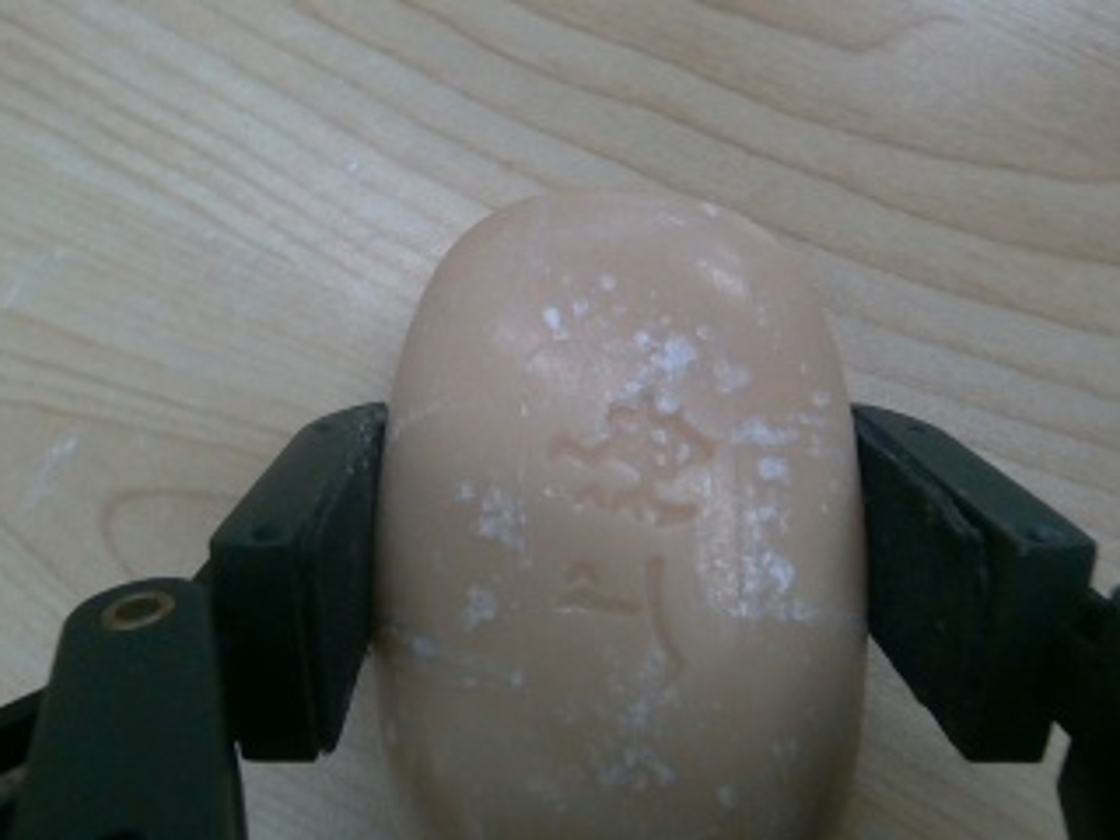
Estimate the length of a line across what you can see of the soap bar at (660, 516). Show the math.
Real span ≈ 4.8 cm
Opposite edges: (379, 516), (859, 516)
Span in the image = 859 - 379 = 480 px
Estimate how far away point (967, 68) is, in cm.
12.1
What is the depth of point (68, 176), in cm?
11.8
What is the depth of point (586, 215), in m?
0.081
